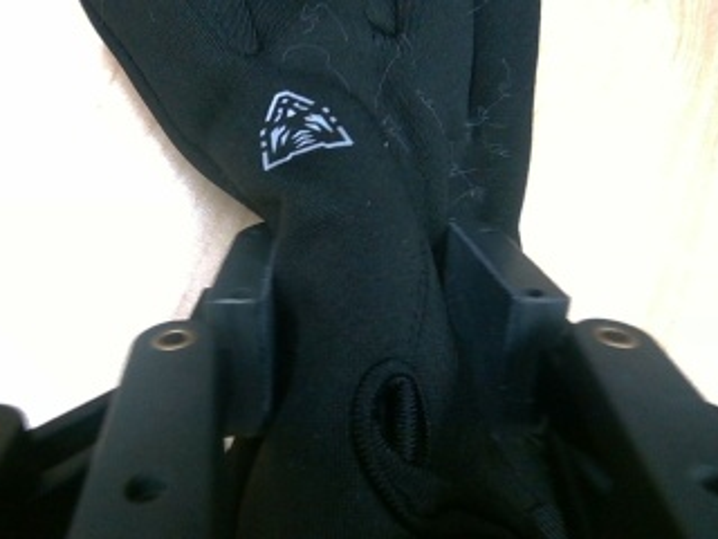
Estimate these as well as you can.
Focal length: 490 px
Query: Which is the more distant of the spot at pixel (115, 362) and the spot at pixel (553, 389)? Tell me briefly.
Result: The spot at pixel (115, 362) is further away.
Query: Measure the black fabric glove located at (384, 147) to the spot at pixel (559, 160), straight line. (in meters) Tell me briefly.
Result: 0.064 m or so.
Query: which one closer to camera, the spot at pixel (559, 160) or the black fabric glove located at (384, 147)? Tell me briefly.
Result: Closer: the black fabric glove located at (384, 147)
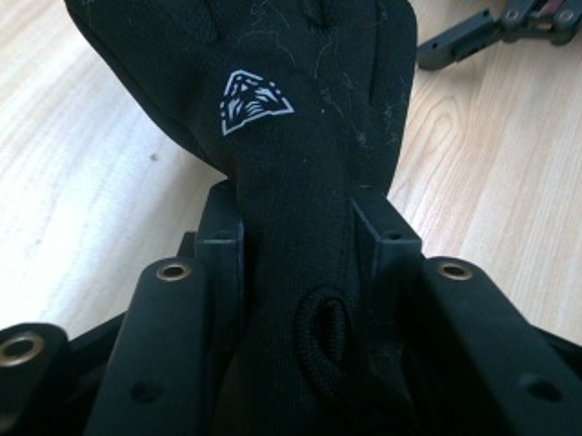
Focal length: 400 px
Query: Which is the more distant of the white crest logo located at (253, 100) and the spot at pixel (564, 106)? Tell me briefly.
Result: The spot at pixel (564, 106) is further away.
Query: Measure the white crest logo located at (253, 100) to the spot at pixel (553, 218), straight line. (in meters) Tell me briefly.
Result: 0.202 m or so.
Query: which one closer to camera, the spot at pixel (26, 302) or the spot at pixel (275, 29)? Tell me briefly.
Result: Closer: the spot at pixel (275, 29)
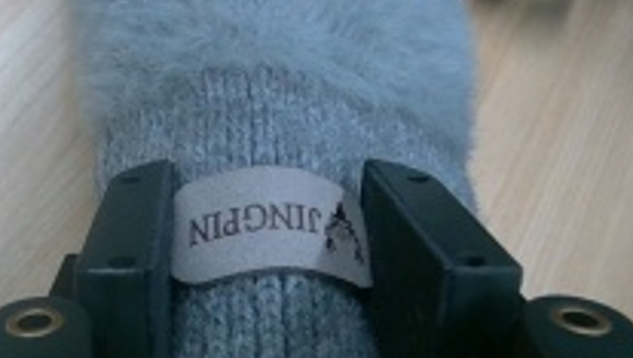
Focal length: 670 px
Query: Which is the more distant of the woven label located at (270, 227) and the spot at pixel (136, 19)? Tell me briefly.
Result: The spot at pixel (136, 19) is further away.
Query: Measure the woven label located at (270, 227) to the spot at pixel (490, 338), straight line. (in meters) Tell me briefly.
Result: 0.040 m or so.
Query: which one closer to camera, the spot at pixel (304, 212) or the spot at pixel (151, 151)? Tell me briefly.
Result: Closer: the spot at pixel (304, 212)
